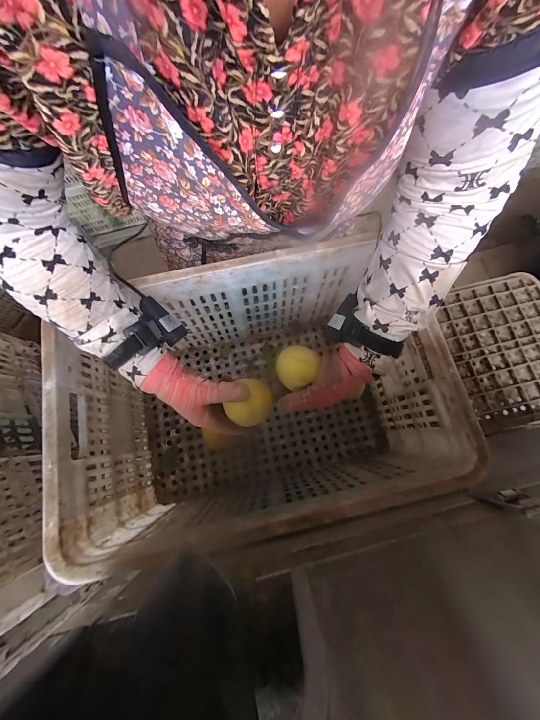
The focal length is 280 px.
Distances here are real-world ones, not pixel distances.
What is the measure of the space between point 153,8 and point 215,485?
0.62 metres

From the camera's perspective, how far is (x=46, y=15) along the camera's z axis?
124mm

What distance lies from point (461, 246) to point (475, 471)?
0.845ft

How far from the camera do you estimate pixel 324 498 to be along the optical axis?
37.0cm

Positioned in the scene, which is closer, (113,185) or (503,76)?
(503,76)

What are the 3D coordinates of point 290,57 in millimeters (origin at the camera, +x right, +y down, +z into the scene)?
(11, -157, 146)

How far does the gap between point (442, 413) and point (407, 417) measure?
0.367 feet

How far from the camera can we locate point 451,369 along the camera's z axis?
1.194ft

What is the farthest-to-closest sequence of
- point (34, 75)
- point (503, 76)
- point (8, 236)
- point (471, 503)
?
point (471, 503), point (8, 236), point (503, 76), point (34, 75)

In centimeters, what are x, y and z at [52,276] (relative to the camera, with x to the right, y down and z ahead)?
(-21.3, -8.2, 27.4)

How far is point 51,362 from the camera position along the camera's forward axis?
0.38 meters

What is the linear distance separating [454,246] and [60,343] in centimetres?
50.0

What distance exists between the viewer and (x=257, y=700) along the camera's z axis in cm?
20.8

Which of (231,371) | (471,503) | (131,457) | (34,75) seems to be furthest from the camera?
(231,371)

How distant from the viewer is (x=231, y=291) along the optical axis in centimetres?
46.5

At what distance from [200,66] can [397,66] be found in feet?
0.34

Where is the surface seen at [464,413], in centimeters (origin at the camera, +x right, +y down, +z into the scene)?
(24.1, 6.6, 34.7)

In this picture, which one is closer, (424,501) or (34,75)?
(34,75)

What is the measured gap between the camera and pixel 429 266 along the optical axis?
29.3 centimetres

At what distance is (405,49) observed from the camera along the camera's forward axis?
14.4 centimetres

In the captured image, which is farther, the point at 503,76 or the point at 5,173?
the point at 5,173

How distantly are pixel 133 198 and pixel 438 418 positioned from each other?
0.45 metres

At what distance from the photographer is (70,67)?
5.57 inches
